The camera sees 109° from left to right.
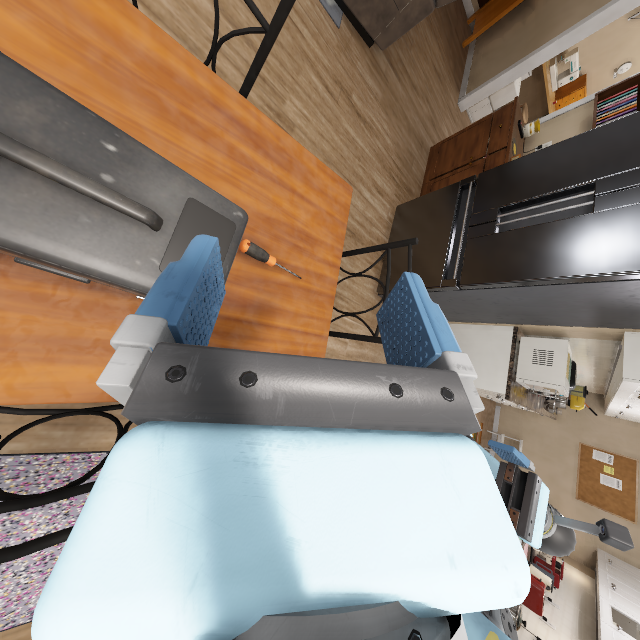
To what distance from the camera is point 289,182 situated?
673 mm

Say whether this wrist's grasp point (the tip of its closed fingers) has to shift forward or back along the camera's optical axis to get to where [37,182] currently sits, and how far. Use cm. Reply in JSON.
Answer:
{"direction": "forward", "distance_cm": 13.2}

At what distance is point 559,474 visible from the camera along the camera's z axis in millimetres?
3992

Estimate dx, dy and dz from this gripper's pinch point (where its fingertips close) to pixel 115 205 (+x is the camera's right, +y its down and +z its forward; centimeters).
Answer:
(-25.5, -12.5, 16.1)

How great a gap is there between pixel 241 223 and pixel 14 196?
255mm

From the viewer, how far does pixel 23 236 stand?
0.257 m

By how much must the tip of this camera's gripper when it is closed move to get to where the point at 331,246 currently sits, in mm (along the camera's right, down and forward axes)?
(45, -232, 656)

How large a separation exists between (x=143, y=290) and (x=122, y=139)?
201 mm

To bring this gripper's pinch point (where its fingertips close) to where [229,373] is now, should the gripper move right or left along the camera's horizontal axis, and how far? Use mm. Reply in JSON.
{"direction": "left", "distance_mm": 19}

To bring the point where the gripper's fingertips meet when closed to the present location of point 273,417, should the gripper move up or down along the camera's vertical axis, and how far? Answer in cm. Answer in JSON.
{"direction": "down", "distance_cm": 4.5}

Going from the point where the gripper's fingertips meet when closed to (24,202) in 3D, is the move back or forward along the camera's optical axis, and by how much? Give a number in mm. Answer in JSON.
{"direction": "forward", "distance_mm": 127}

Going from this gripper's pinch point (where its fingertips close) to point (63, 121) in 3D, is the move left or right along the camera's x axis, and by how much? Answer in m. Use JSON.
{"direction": "left", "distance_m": 0.301}

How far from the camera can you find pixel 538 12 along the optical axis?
2.669 metres

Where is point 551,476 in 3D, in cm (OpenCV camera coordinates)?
(410.9, 277.7, 405.0)

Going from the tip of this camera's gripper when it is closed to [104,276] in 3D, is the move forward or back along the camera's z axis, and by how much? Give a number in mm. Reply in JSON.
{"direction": "forward", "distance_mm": 172}

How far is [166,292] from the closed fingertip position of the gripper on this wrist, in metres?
0.071

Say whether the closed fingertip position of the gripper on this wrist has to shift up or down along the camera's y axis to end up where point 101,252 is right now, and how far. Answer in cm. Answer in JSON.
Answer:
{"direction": "up", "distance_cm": 6.7}

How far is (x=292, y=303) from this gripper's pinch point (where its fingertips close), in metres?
0.572

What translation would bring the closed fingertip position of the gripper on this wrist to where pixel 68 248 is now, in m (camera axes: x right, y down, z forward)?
(-0.302, -0.066, 0.149)

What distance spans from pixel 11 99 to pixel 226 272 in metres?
0.277
